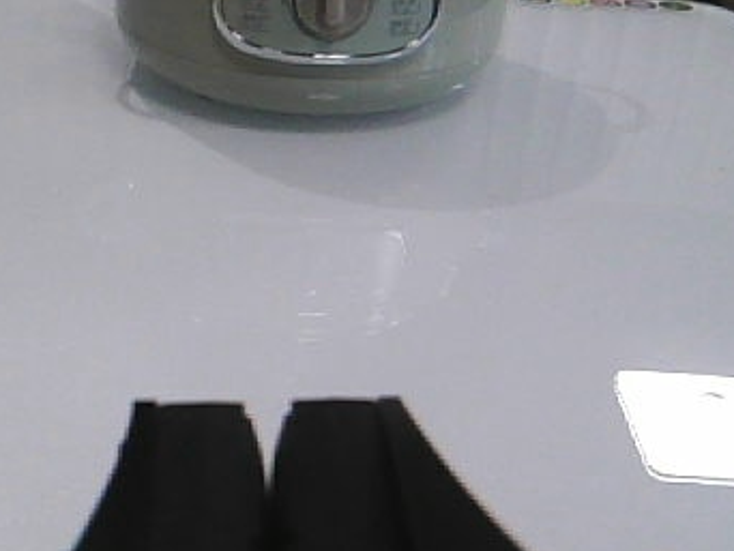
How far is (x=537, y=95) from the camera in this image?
68.4cm

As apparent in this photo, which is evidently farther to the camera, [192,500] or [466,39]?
[466,39]

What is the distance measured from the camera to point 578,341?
44.9 cm

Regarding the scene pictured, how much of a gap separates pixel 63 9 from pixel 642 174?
1.393ft

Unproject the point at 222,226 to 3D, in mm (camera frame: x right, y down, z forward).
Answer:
(-69, -23, 501)

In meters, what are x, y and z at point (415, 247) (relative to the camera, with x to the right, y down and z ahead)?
(0.022, -0.013, 0.501)

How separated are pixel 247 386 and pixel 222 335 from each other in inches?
1.34

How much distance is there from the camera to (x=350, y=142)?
59.5cm

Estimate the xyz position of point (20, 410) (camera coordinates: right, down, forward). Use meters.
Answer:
(-0.125, 0.049, 0.377)

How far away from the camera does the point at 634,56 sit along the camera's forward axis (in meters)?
0.760

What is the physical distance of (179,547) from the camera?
0.092 meters

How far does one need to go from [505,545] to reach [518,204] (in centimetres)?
46.6

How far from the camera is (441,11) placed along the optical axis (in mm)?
572

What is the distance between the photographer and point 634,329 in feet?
1.520

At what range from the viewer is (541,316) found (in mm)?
463

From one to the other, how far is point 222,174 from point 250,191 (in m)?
0.023

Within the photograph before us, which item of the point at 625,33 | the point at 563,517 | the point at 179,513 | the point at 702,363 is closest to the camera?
the point at 179,513

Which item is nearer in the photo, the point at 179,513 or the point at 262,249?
the point at 179,513

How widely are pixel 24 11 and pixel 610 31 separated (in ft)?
1.427

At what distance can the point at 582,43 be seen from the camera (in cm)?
77.3

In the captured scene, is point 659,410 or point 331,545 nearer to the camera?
point 331,545

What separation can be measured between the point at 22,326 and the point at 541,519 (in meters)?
0.211

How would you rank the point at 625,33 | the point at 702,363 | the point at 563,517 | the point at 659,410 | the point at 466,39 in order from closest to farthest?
the point at 563,517
the point at 659,410
the point at 702,363
the point at 466,39
the point at 625,33
